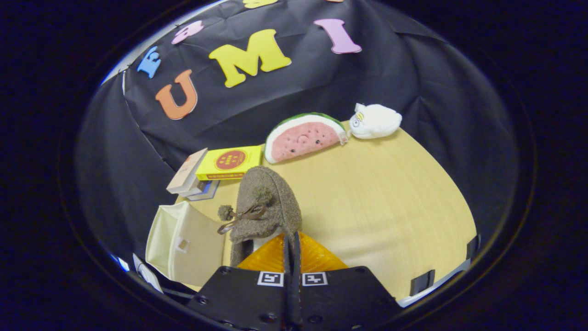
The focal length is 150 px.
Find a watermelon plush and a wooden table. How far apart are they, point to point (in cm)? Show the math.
Watermelon plush: pixel (305, 137), depth ≈ 50.0 cm
Wooden table: pixel (376, 207), depth ≈ 31.9 cm
Offset across the image ≈ 28.8 cm
Depth offset = 50.0 - 31.9 = 18.1 cm
Distance = √(offset across the image² + depth offset²) = √(28.8² + 18.1²) = 34.0 cm
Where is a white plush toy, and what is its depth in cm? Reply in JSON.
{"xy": [374, 120], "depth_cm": 45.2}
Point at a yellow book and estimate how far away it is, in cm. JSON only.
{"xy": [229, 162], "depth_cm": 54.9}
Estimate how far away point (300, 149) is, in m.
0.525
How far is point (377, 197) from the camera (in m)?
0.341
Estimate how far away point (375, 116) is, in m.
0.451
